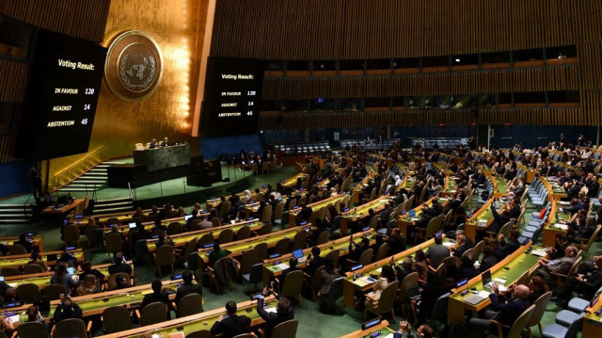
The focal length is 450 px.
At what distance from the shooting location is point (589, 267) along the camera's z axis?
801cm

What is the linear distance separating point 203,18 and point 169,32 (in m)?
2.46

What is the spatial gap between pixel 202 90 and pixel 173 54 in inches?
95.3

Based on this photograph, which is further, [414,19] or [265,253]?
[414,19]

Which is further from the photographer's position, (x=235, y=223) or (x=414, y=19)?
(x=414, y=19)

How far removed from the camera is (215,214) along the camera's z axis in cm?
1342

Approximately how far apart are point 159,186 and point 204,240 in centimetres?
1008

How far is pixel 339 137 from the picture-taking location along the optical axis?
1389 inches

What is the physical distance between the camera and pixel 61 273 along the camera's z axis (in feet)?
26.7

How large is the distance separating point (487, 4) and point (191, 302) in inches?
1074

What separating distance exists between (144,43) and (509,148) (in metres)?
23.4

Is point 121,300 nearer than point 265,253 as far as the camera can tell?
Yes

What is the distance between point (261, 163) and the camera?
87.8 feet

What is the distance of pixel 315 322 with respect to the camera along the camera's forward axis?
8.06 m

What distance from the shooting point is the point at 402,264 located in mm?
8539

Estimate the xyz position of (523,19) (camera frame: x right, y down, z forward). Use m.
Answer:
(13.14, -8.84, 26.83)

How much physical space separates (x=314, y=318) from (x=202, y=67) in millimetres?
18776

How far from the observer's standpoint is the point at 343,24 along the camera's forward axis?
98.8 ft

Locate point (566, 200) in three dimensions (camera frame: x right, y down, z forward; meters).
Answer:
(8.39, 0.98, 14.34)

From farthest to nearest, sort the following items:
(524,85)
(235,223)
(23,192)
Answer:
(524,85) → (23,192) → (235,223)

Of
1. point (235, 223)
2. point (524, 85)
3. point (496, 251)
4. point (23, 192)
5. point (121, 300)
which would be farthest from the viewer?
point (524, 85)

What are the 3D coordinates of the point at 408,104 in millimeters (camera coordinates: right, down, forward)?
(7575, -4498, 31938)

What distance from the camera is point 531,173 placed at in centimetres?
1897
